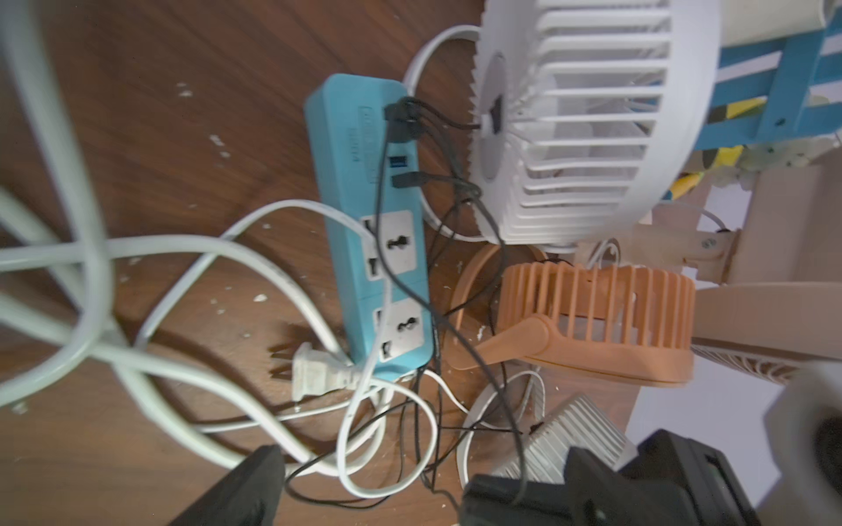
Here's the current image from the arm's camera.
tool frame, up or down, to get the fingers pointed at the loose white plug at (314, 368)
Shift down.
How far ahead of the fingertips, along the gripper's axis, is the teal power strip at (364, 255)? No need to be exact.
0.09 metres or so.
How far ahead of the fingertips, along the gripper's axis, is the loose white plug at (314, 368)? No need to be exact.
0.07 metres or so.
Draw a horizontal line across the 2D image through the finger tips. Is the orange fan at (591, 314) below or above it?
In the 2D image, the orange fan at (591, 314) is above the finger tips.
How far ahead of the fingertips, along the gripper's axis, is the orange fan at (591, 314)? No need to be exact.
0.08 metres or so.
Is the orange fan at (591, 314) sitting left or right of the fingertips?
Right, no doubt.
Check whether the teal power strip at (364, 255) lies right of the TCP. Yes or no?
no
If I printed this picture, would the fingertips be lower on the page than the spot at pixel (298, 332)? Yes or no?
Yes.
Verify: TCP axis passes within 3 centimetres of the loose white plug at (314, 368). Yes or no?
no
